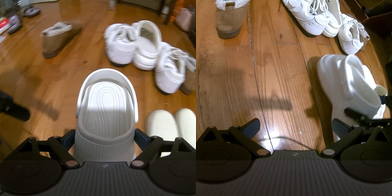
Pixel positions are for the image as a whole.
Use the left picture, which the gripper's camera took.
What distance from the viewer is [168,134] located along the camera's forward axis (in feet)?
0.680

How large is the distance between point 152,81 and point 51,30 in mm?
367

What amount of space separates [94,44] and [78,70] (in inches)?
5.39

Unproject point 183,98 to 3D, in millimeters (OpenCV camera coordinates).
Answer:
(277, -1, 288)

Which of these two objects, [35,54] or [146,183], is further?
[35,54]

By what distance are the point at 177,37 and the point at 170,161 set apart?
2.707 feet

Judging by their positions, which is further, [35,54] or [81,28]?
[81,28]

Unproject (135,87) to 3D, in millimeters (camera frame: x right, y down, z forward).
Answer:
(100, -30, 289)

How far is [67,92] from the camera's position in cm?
26.8

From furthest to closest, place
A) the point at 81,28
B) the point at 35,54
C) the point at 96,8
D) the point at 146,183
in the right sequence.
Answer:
the point at 96,8 > the point at 81,28 > the point at 35,54 > the point at 146,183

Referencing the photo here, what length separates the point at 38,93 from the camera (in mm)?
263

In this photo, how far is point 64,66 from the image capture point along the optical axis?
309 mm

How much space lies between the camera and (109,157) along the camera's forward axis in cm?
9.3

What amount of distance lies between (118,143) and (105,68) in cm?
25.5

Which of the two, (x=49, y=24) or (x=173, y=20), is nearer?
(x=49, y=24)

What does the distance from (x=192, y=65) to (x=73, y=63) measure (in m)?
0.387

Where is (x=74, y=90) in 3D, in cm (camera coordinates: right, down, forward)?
(-5.8, -1.9, 27.2)

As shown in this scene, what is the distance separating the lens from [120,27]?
0.316 meters

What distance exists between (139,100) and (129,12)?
0.731m

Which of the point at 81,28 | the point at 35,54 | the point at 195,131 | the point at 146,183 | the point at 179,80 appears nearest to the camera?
the point at 146,183

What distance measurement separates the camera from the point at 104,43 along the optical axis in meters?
0.375

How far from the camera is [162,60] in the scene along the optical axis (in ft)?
0.920

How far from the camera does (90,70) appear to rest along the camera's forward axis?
30.5cm
